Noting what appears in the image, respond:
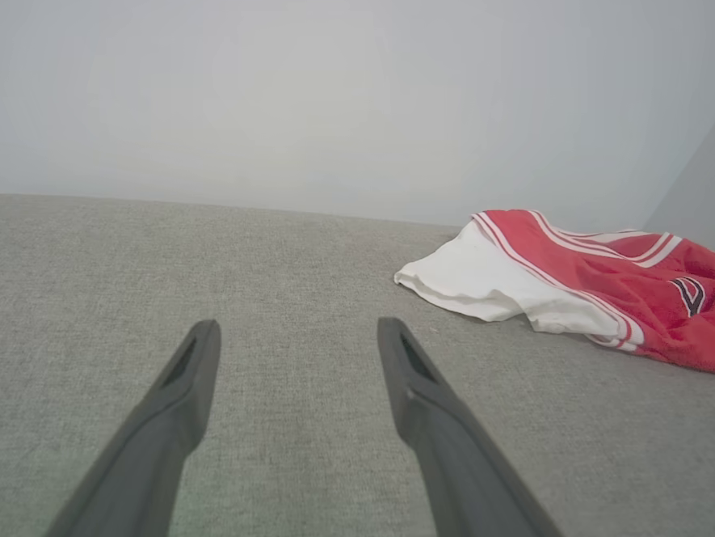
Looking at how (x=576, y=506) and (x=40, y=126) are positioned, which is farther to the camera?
(x=40, y=126)

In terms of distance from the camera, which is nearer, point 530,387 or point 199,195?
point 530,387

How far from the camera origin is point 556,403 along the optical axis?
22.5cm

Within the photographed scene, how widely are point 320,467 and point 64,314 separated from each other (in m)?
0.166

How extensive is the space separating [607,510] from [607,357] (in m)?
0.106

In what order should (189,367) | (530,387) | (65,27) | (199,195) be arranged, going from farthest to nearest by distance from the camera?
1. (199,195)
2. (65,27)
3. (530,387)
4. (189,367)

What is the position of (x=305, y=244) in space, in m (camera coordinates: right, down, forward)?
(-0.040, -0.018, 0.306)

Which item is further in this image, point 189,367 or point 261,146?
point 261,146

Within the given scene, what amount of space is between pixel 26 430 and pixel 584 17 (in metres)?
0.648

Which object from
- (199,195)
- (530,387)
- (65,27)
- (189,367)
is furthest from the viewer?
(199,195)

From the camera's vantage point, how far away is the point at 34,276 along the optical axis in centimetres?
22.5

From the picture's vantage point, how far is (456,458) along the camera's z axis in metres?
0.068

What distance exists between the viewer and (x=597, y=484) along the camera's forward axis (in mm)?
193

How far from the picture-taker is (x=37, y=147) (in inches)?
16.50

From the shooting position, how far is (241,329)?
22.0 cm

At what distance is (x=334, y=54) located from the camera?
0.447 metres

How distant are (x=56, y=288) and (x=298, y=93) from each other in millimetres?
344

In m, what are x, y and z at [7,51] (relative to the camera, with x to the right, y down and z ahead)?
(-0.365, -0.229, 0.358)

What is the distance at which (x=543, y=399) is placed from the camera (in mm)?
226

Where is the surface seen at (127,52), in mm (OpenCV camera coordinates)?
(-246, -232, 391)

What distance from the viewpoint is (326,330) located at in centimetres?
23.1

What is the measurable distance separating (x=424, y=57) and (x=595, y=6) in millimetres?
209

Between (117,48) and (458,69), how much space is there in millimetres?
389
